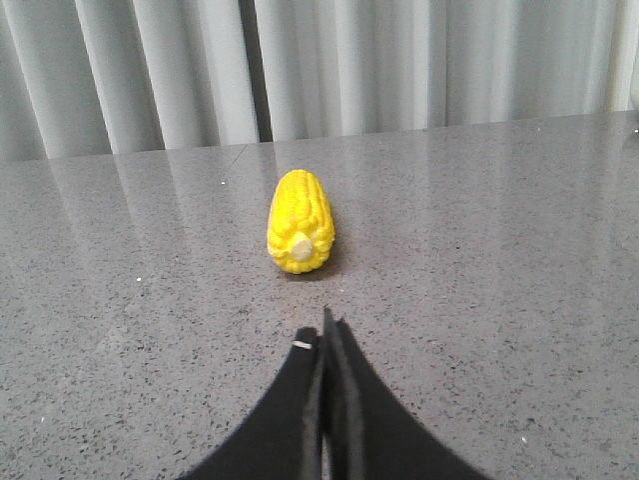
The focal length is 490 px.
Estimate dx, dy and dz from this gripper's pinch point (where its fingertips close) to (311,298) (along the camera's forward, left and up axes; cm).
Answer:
(21.0, 0.7, -1.5)

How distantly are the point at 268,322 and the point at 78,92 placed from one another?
2.081 feet

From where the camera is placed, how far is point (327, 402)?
0.090m

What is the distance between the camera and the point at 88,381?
10.59 inches

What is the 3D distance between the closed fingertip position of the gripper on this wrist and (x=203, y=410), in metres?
0.148

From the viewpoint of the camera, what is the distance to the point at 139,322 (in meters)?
0.319

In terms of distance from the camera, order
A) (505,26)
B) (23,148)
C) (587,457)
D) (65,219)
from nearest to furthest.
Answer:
(587,457)
(65,219)
(505,26)
(23,148)

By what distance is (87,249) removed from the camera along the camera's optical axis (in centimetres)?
43.7

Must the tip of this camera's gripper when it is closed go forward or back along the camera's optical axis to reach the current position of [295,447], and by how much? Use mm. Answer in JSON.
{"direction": "back", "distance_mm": 49}

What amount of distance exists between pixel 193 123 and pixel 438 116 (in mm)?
387

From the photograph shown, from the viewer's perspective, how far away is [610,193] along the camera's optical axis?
0.445 m

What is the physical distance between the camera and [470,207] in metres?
0.446

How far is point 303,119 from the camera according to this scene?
0.780m

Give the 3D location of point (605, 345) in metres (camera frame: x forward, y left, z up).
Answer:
(0.256, -0.149, -0.060)

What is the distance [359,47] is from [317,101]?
10.4 centimetres

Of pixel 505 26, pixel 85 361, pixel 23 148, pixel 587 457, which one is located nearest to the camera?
pixel 587 457

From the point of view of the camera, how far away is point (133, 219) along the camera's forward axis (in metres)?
0.498

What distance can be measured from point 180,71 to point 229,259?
47.1cm

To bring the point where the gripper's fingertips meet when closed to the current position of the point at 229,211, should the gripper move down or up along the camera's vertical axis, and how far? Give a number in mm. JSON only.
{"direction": "up", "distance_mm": 49}

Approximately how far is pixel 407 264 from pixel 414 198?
5.49 inches

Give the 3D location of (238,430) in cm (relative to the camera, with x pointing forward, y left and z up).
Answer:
(7.4, 1.2, -3.0)

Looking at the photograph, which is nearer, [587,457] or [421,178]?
[587,457]

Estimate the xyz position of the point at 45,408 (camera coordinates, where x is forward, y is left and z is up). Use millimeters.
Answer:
(252, 138, -91)

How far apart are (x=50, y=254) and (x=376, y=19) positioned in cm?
53.5

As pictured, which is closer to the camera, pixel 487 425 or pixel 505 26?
pixel 487 425

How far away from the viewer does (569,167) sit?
1.707 ft

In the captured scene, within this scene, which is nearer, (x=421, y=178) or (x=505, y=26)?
(x=421, y=178)
